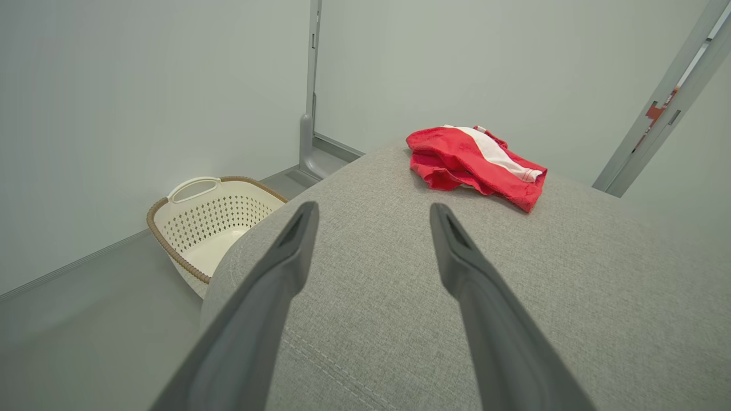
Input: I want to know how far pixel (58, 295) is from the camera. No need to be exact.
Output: 459 mm.
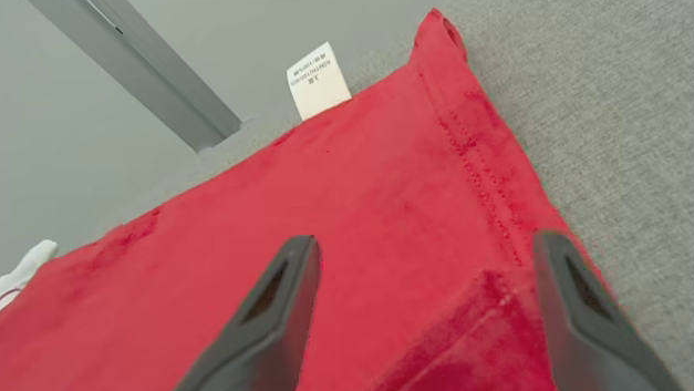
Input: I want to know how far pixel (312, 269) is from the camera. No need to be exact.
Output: 103 mm.
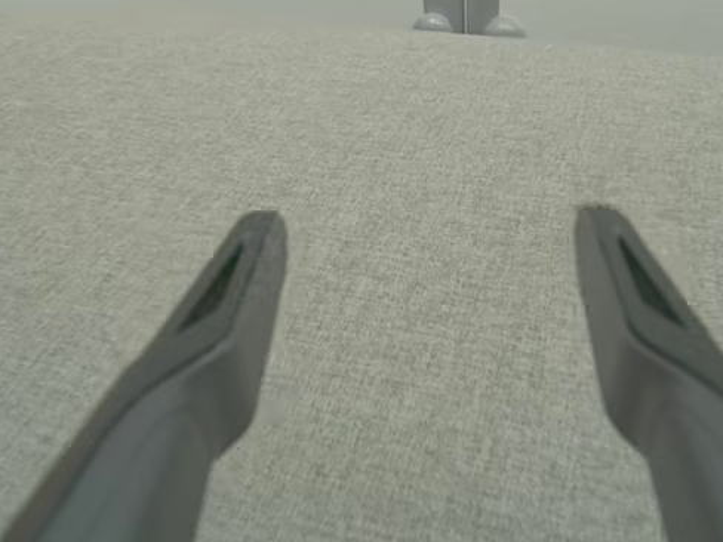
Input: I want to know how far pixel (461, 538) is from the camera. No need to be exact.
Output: 153 mm.
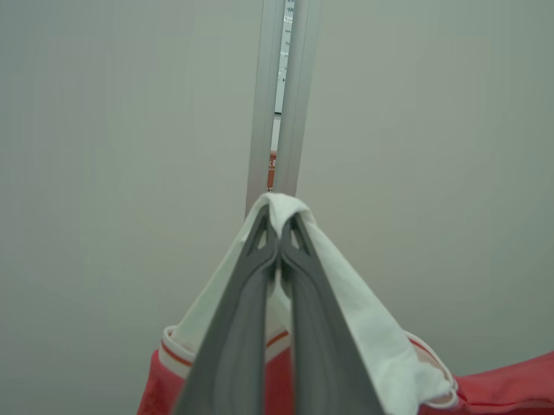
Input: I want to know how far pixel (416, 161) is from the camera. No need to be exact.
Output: 494 mm.
